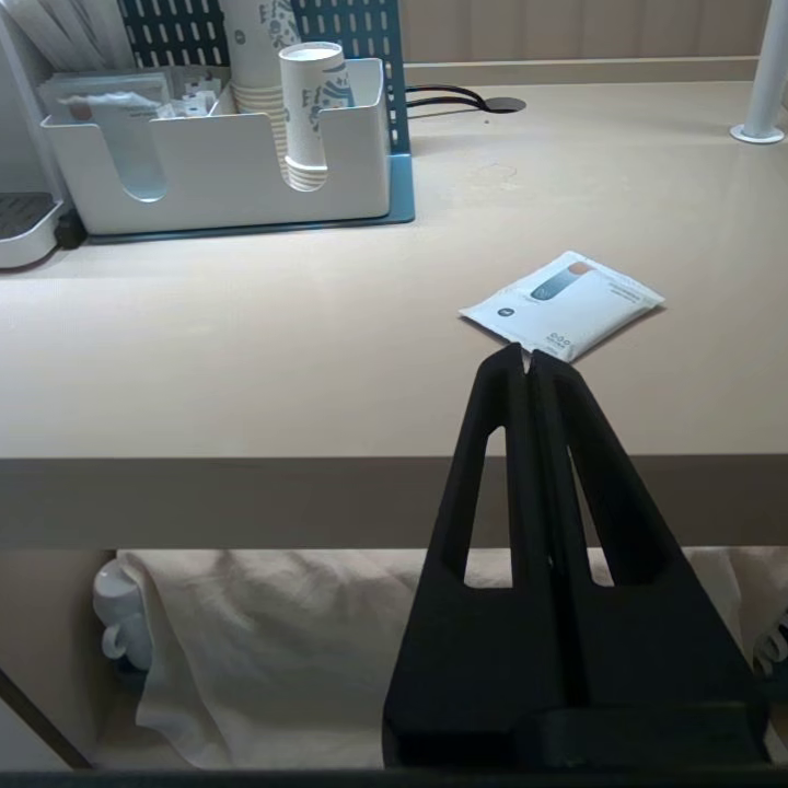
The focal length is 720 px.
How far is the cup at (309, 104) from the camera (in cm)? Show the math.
Real size ≈ 5.7 cm
Opposite edges: (286, 107), (352, 101)
Size in the image = √((352 - 286)² + (107 - 101)²) = 66 px
Distance = focal length · real size / size in the image = 720 · 5.7 / 66 = 62.2 cm
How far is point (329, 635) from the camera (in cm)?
79.1
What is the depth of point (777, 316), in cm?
54.0
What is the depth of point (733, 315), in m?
0.544
